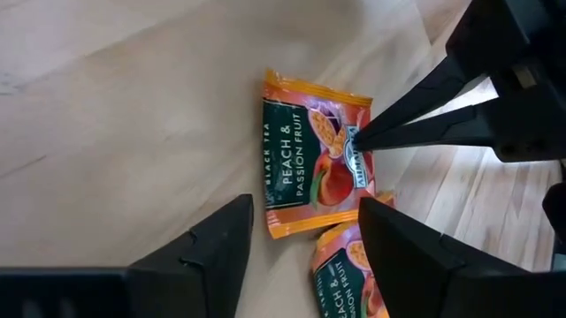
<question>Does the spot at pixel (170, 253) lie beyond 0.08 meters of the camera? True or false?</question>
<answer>false</answer>
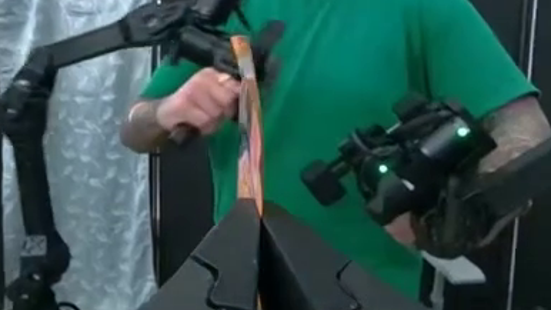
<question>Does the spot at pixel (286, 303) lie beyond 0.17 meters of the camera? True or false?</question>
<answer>false</answer>
